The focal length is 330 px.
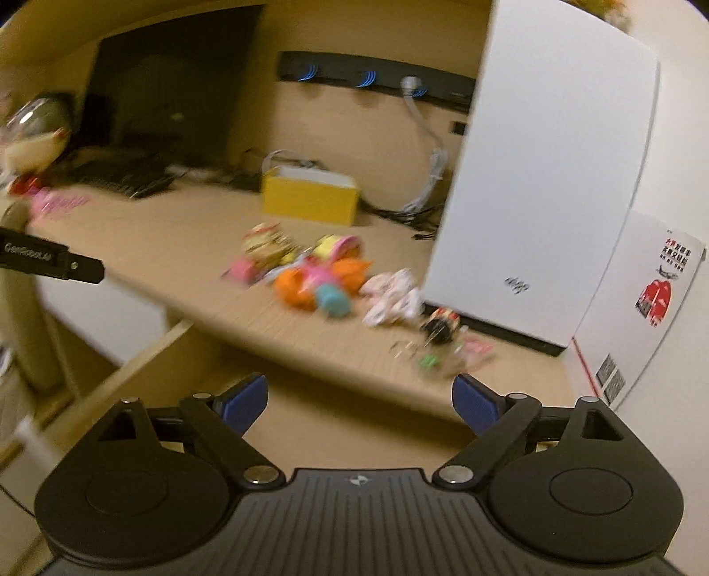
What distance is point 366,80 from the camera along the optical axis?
664mm

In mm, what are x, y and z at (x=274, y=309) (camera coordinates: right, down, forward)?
(-89, 5, 363)

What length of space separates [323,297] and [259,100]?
28.09 inches

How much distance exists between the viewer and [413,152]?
2.372 ft

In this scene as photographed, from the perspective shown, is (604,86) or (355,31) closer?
(604,86)

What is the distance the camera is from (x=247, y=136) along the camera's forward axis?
0.809 meters

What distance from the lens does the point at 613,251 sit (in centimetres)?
30.1

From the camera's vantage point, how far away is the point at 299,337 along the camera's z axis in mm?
329

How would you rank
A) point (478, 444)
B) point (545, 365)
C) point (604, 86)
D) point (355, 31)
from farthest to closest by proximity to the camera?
1. point (355, 31)
2. point (545, 365)
3. point (604, 86)
4. point (478, 444)

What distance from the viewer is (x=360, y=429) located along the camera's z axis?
388mm

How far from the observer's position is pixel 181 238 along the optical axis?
467 millimetres

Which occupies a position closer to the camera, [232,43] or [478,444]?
[478,444]

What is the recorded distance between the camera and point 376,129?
72.1 cm

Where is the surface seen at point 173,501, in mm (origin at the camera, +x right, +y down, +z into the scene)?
(-32, 35, 45)

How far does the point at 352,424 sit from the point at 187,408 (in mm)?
337

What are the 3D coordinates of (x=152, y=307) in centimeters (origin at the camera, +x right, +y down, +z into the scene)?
(-23.4, 0.3, 33.9)

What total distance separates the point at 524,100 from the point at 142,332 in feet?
1.702

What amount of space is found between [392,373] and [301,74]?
763mm

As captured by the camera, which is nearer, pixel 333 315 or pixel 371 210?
pixel 333 315

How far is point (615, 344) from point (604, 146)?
0.211m

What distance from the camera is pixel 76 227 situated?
41.2cm

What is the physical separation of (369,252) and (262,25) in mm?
735

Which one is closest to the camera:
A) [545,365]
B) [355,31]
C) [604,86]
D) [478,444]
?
[478,444]
